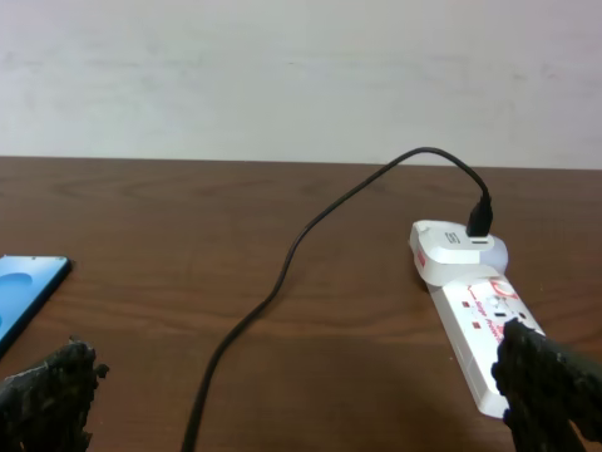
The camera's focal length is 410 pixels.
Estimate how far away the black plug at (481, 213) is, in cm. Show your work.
True span ≈ 3.6 cm
Edges: (475, 237), (487, 194)
Span in pixels = √((487 - 475)² + (237 - 194)²) = 45 px
Depth = focal length · true span / span in pixels = 410 · 3.6 / 45 = 32.8 cm
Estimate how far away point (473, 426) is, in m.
0.256
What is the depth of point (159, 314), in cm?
33.9
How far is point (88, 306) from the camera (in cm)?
34.6
